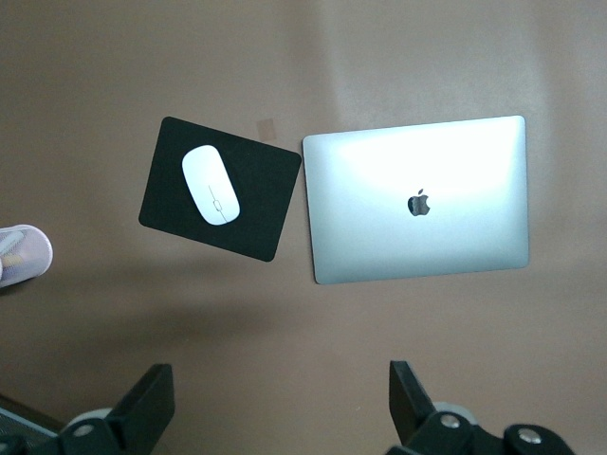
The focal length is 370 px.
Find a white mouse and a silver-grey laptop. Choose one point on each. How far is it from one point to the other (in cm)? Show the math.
White mouse: pixel (205, 174), depth ≈ 50.4 cm
Silver-grey laptop: pixel (422, 199), depth ≈ 51.1 cm
Difference across the image ≈ 30.2 cm
Depth difference = 51.1 − 50.4 = 0.7 cm
Distance = √(difference across the image² + depth difference²) = √(30.2² + 0.7²) = 30.2 cm
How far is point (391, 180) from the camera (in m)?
0.510
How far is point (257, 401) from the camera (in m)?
0.565
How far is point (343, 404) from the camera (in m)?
0.559
